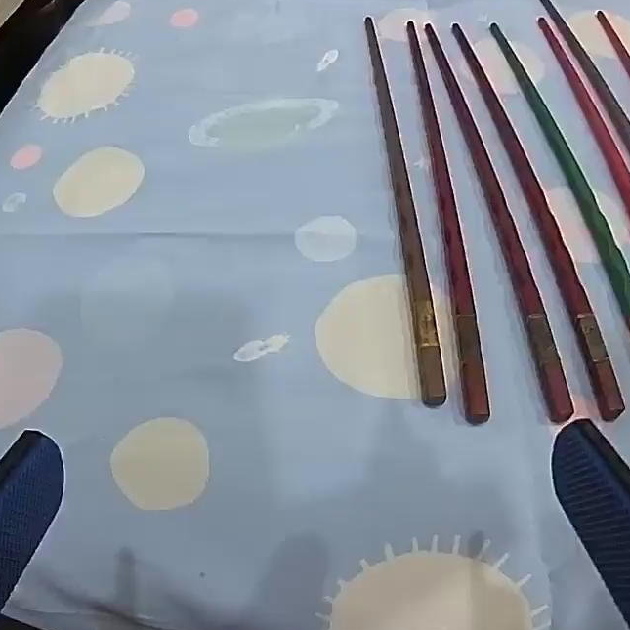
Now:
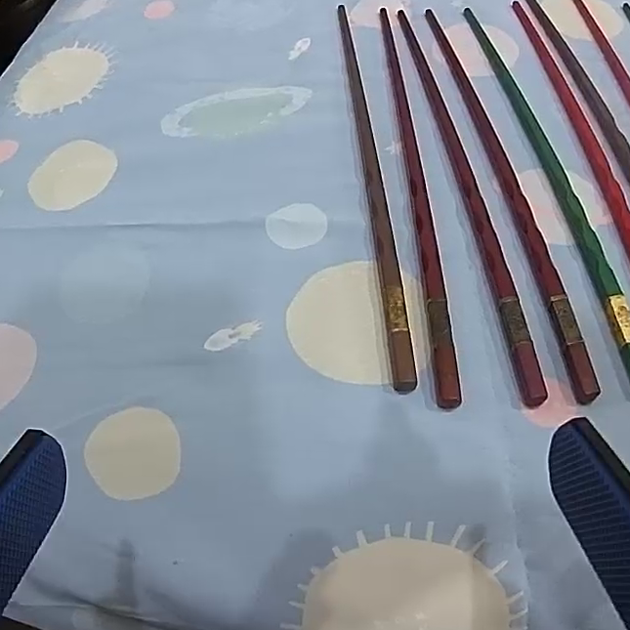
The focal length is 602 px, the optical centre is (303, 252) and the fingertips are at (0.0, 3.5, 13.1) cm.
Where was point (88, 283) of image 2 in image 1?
[113, 292]
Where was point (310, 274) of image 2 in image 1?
[339, 287]
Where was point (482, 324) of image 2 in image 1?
[509, 340]
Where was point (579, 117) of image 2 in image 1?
[605, 135]
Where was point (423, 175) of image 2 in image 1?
[451, 189]
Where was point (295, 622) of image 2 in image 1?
out of view
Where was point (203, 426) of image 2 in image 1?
[229, 437]
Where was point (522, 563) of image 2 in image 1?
[546, 577]
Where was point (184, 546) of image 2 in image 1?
[203, 556]
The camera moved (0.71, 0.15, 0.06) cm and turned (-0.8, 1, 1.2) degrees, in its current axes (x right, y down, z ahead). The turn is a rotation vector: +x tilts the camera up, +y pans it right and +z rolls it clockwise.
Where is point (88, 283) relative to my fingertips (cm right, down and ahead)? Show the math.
Match in image 1: (113, 292)
Lens distortion: too large to triangulate
Estimated depth ~ 23.8 cm
Right of the camera ~ -8.9 cm
Down from the camera ~ 1.3 cm
Offset = (right, down, depth) - fingertips = (-8.9, 1.3, 23.8) - (0.0, 3.5, 13.1) = (-8.9, -2.2, 10.7) cm
If I closed now, would that point be between the fingertips? no
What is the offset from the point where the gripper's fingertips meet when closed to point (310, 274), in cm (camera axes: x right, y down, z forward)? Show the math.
Match in image 1: (339, 287)
Lens distortion: small
Without the rotation = (339, 287) rotated by (0.8, -1, -1.2) degrees = (329, 278)
Disparity in x = 329 - 310 = 19 px
Pixels from centre = 329 - 303 = 26 px
Depth = (focal length * move right - pixels from centre * move ahead) / disparity = (602 * 0.71 - 26 * 0.06) / 19 = (427.42 - 1.56) / 19 = 425.86 / 19 = 22.4 cm
Right of the camera = (x - centre x) * depth / focal length = (310 - 303) * 22.4 / 602 = 0.3 cm
Down from the camera = (y - centre y) * depth / focal length = (274 - 252) * 22.4 / 602 = 0.8 cm
Offset = (right, down, depth) - fingertips = (0.3, 0.8, 22.4) - (0.0, 3.5, 13.1) = (0.3, -2.7, 9.3) cm
If I closed now, would that point be between the fingertips? no
